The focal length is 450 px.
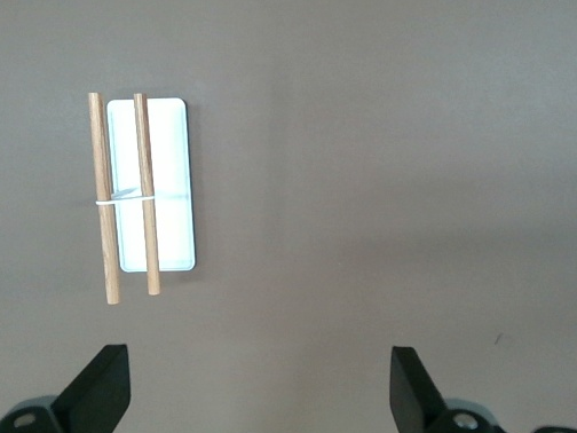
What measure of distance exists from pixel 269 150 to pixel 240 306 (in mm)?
231

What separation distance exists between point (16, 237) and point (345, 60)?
1.740 ft

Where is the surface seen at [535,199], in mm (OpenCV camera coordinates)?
(355, -24, 635)

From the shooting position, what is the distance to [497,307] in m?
0.66

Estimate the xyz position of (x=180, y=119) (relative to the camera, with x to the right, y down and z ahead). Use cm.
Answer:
(-14.8, -13.2, 60.2)

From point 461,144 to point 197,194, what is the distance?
37.9 centimetres

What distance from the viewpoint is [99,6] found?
1.916ft

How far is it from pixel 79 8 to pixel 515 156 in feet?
2.08

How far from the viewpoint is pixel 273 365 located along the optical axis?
2.210 ft

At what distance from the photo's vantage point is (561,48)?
0.60 metres

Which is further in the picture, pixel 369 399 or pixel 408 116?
pixel 369 399

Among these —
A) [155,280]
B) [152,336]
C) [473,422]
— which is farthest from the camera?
[152,336]

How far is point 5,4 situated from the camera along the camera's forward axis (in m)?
0.58

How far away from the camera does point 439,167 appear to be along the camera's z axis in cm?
62.6

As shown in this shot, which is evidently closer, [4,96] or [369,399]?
[4,96]

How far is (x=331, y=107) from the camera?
0.61 metres

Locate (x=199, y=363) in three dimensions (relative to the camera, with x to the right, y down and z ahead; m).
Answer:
(-0.134, 0.221, 0.672)

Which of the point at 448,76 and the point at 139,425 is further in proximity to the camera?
the point at 139,425

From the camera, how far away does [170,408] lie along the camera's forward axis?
2.243 feet

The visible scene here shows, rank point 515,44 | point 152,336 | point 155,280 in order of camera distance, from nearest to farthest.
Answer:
point 155,280 → point 515,44 → point 152,336

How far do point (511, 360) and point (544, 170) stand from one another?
0.953 ft

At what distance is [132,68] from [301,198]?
0.963 ft

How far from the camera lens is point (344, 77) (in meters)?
0.60
